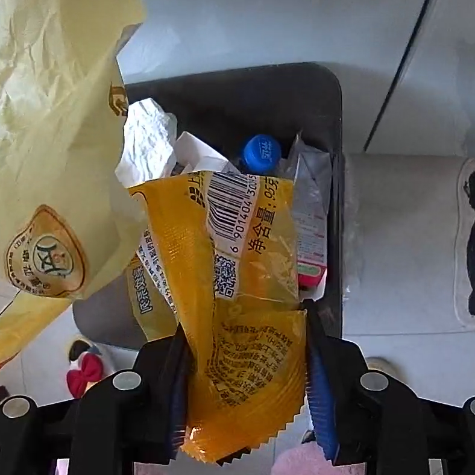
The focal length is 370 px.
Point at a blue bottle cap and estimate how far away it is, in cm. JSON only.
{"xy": [261, 151], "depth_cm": 30.7}
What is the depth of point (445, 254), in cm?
53.7
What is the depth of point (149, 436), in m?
0.064
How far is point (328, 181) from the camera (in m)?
0.329
